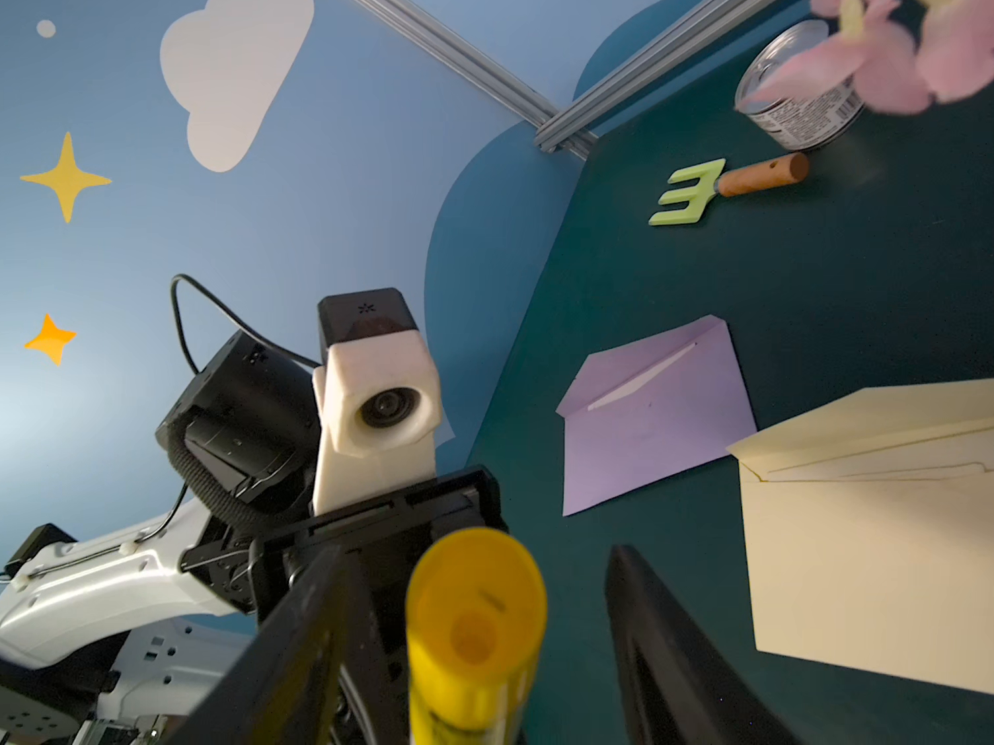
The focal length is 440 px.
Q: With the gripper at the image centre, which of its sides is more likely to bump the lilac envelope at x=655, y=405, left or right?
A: right
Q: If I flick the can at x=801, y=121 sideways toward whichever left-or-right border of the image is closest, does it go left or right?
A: right
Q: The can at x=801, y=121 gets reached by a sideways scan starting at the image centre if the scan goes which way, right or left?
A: right
